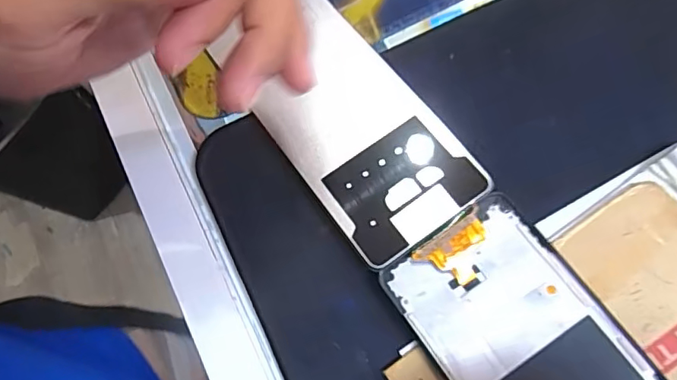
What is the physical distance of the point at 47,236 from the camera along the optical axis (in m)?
1.342

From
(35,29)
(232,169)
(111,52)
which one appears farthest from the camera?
(232,169)

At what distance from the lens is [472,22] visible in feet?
0.967

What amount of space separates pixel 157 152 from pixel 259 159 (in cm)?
5.7

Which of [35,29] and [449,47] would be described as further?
[449,47]

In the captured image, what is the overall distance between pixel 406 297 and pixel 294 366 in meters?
0.062

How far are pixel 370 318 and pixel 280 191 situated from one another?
76mm

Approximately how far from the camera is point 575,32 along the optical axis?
0.294m

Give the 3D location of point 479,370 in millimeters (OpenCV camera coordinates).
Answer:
(61, 78, 239)

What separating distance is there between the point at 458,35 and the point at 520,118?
5.6cm

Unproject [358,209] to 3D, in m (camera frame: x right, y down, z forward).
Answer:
(0.009, 0.009, 0.257)

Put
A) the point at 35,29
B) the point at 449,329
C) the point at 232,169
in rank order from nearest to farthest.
the point at 35,29, the point at 449,329, the point at 232,169

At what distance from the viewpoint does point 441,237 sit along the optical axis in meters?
0.253

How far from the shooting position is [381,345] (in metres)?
0.251

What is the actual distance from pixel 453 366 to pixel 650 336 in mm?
87

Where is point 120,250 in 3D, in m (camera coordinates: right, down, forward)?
(-0.567, 0.157, 1.345)

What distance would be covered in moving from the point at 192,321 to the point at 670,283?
220mm

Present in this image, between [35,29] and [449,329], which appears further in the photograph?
[449,329]

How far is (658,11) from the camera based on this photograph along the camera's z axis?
0.961ft

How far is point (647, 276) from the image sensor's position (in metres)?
0.254

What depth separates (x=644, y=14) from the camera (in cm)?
29.3

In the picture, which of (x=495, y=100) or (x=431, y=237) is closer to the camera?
(x=431, y=237)

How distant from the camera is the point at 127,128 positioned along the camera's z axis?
282 mm
